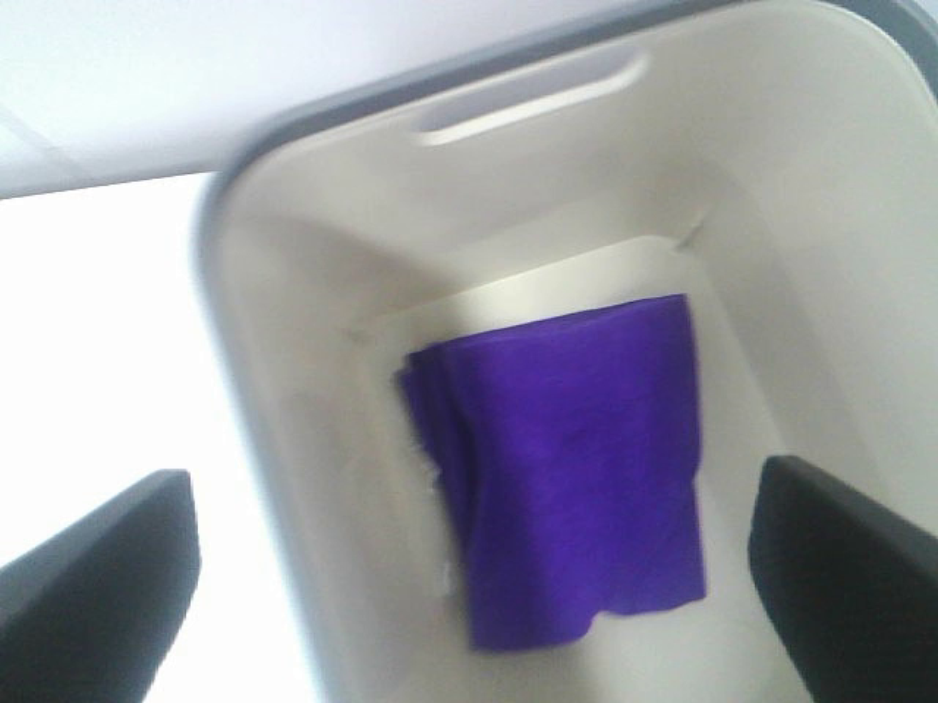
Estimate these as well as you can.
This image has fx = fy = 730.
the folded purple towel located at (572, 469) L/R - Right
end effector to the folded purple towel located at (572, 469) axial - 9 inches
